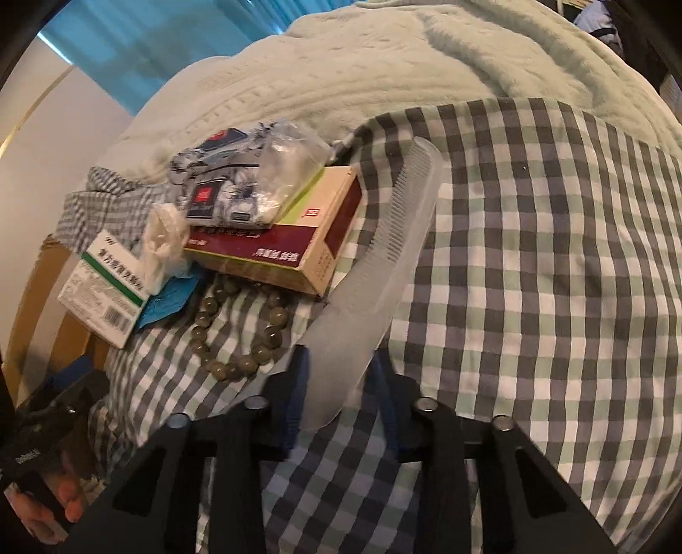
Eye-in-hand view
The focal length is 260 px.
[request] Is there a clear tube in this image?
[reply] No
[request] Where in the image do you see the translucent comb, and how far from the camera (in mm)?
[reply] (397, 239), 134 mm
